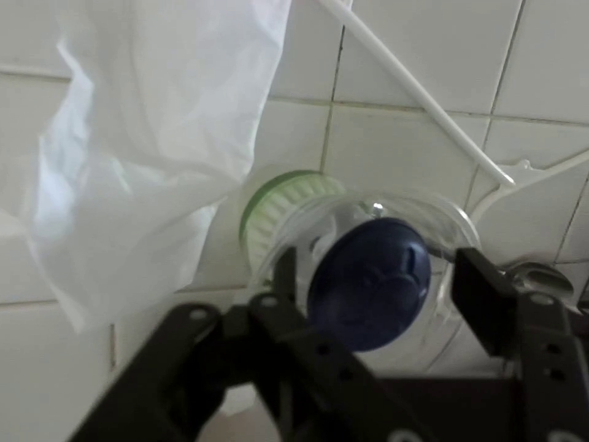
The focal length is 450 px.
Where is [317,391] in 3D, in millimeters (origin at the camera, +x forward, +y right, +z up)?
(84, 4, -32)

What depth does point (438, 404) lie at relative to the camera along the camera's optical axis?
0.09m

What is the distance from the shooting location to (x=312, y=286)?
17.8 centimetres

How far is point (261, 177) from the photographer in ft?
0.81

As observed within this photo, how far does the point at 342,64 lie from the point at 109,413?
0.20m

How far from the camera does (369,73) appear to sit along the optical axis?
0.24 meters

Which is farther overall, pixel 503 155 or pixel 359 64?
pixel 503 155

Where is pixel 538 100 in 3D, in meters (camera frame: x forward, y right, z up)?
(0.292, 0.159, 0.078)

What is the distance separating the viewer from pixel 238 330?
4.63 inches

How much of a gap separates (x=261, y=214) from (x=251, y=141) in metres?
0.04

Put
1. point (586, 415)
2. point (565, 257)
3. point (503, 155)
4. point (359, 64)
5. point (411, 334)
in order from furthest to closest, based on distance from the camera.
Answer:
1. point (565, 257)
2. point (411, 334)
3. point (503, 155)
4. point (359, 64)
5. point (586, 415)

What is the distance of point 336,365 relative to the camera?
90 mm

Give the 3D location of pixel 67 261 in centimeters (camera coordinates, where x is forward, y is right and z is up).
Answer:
(17.3, -8.7, -1.6)

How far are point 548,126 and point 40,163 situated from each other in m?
0.30

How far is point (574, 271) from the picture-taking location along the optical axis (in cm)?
37.9

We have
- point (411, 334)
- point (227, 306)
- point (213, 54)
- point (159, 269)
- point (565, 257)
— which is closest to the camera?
point (213, 54)

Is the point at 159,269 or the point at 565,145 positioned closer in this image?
the point at 159,269

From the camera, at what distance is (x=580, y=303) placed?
0.40 m

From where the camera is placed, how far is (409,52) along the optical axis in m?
0.25

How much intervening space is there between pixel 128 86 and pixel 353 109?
118mm

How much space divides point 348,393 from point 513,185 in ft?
0.90

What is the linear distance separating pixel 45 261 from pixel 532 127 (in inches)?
11.54
